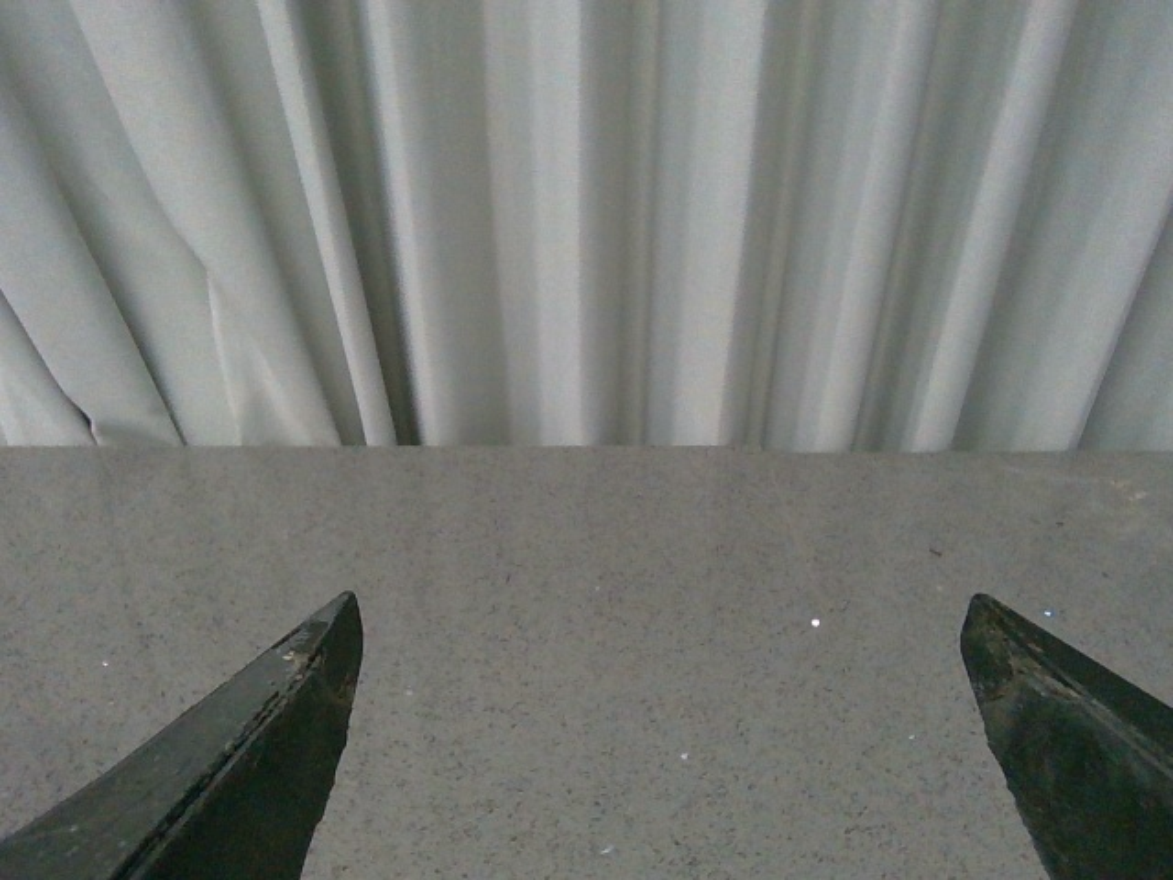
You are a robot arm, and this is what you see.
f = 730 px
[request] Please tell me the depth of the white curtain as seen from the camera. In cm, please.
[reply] 63.7 centimeters
